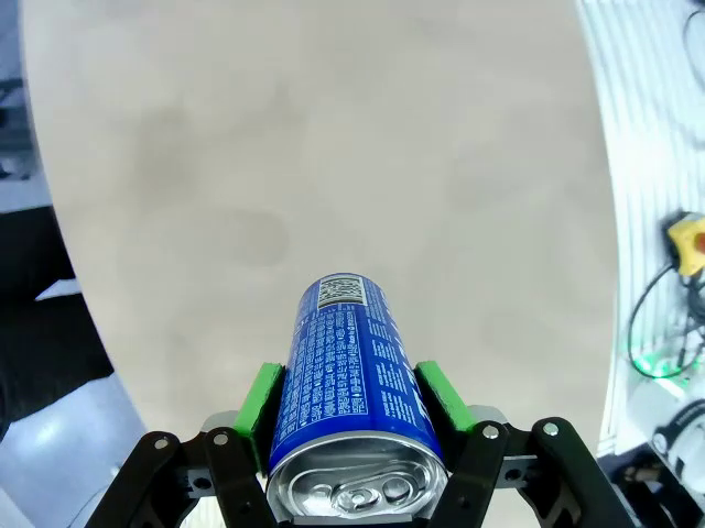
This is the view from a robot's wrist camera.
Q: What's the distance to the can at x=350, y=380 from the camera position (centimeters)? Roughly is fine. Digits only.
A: 11
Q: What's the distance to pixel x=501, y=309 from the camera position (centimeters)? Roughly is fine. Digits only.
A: 39
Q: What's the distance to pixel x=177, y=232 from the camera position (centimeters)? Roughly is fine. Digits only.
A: 37
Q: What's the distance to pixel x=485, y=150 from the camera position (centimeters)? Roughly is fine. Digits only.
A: 34
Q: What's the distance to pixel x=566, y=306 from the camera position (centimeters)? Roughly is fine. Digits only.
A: 39
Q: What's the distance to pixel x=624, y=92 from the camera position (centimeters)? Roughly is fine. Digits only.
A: 44
